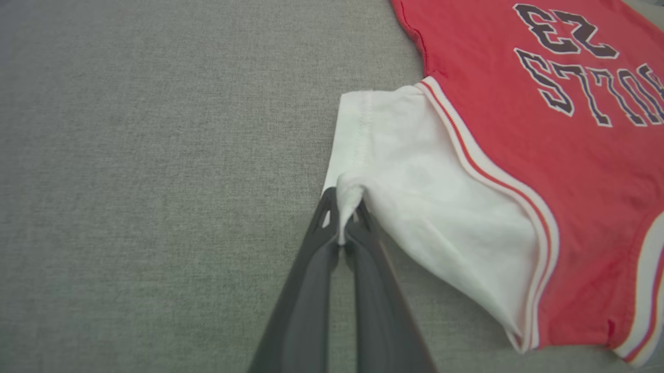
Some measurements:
- What's the depth to pixel (100, 30)?
- Around 7.1 inches
- Between pixel (100, 30) and pixel (185, 162), how far is it?
- Around 5.9 inches
- i need the depth for pixel (94, 320)
- Around 4.0 inches
- Looking at this photo, what's the depth of pixel (514, 179)?
- Around 5.3 inches
- So how far is pixel (223, 55) from pixel (183, 202)?
- Around 4.2 inches
- Please report the distance between the lens and pixel (223, 255).
- Around 4.6 inches
- Quick one: pixel (223, 55) or pixel (183, 202), which is farther out from the camera?
- Pixel (223, 55)
